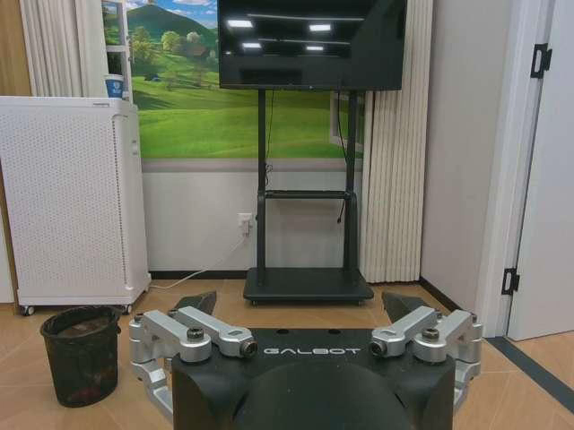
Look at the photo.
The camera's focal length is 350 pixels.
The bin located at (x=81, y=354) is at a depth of 3.6 ft.
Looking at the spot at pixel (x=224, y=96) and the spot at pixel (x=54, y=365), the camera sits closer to the spot at pixel (x=54, y=365).
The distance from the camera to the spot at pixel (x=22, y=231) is 5.4 ft.
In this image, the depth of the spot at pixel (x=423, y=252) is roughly 7.1 ft.
